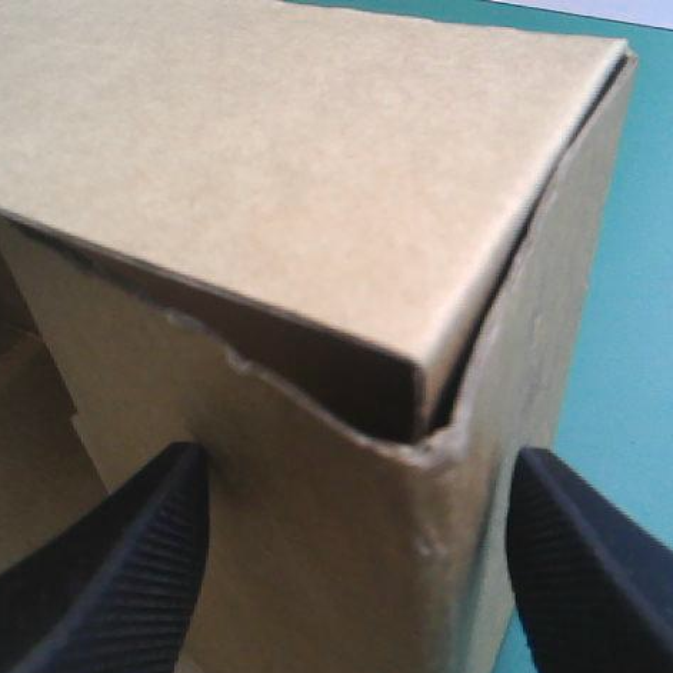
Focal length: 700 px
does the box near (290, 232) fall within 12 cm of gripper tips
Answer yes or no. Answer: yes
